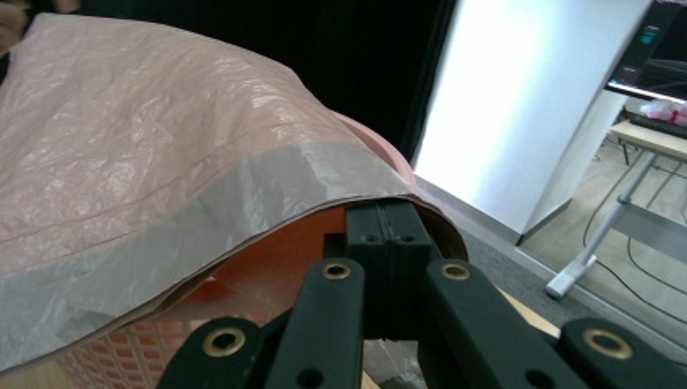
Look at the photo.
How far off is the spot at pixel [407, 140] from whoever took this picture? No need to be exact. Don't use digits.
one hundred seventy-three centimetres

If you measured straight from the spot at pixel [501, 148] to the spot at pixel [407, 140] with a ruler, what would you get? No need to be exact. Don't use digits.
forty-seven centimetres

Estimate depth: the spot at pixel [678, 286]. No need to be exact. Don't use digits.
one hundred seventy-four centimetres

Which of the two, the spot at pixel [613, 31] or the spot at pixel [435, 132], is further from the camera?
the spot at pixel [435, 132]

What's the camera's distance to the spot at pixel [501, 148]? No need to be exact. Don't use digits.
one hundred seventy-three centimetres

From the camera, how far is the spot at pixel [276, 36]? No need to be exact. Don't use digits.
one hundred forty-one centimetres

At what distance from the camera does the spot at pixel [605, 234] appear? No need to be exact. Don't use digits.
one hundred fifty-nine centimetres

